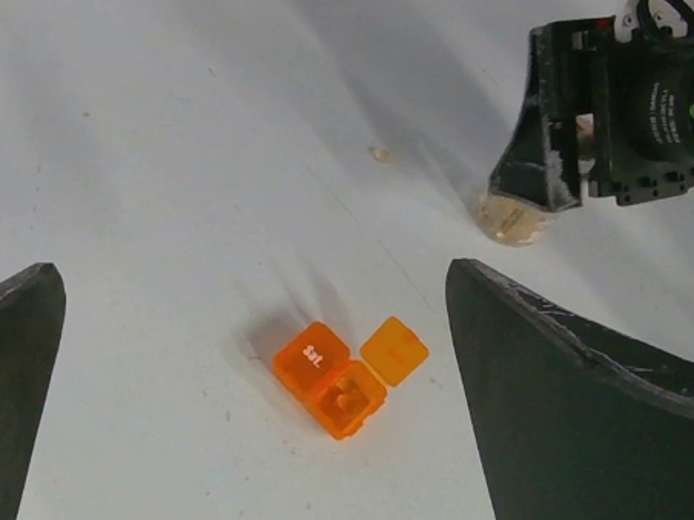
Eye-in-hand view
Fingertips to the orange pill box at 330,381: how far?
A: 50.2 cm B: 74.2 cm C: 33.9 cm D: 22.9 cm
D
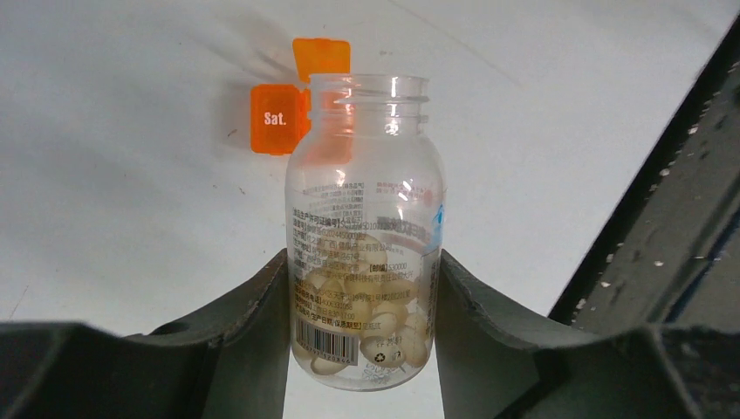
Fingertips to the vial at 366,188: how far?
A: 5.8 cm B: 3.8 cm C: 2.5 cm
A
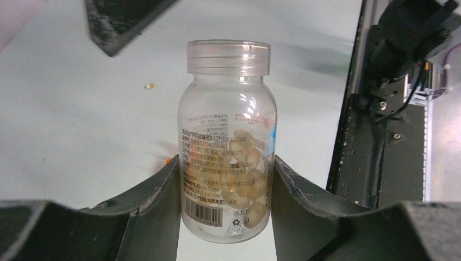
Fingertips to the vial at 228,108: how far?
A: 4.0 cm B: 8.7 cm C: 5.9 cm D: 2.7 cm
C
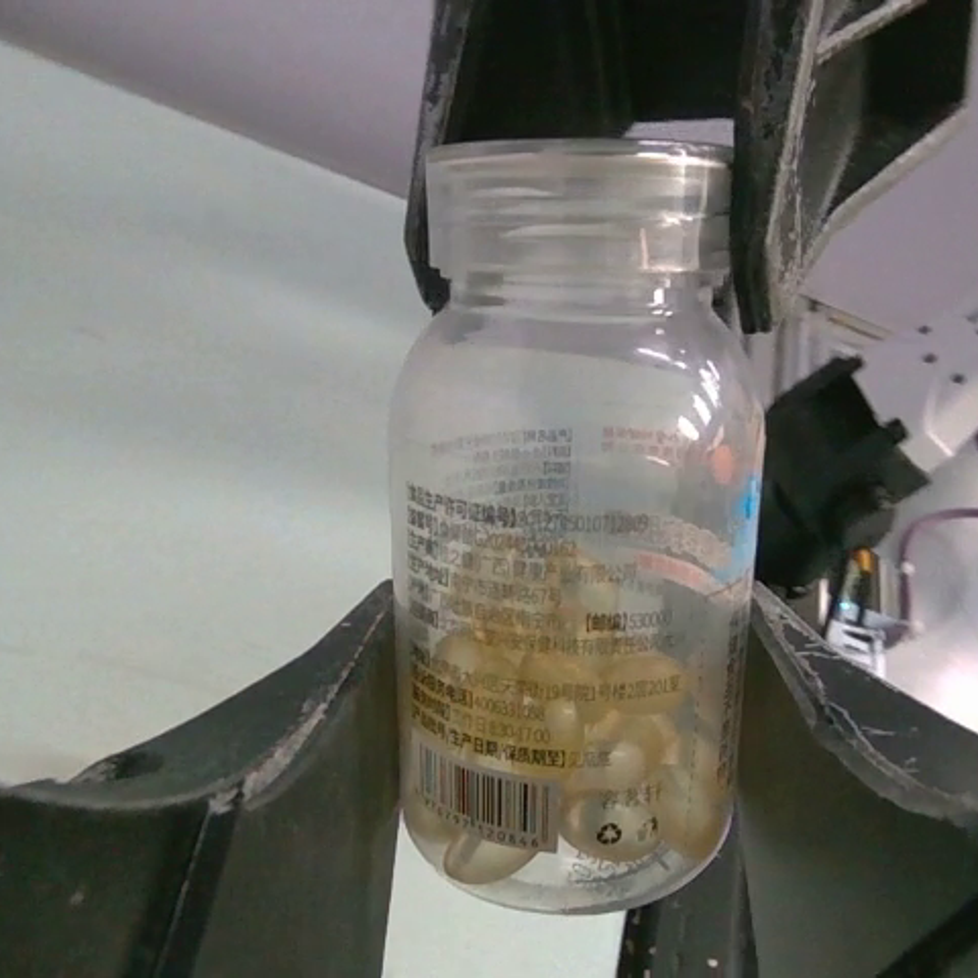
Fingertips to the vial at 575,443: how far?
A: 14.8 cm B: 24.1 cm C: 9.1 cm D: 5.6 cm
D
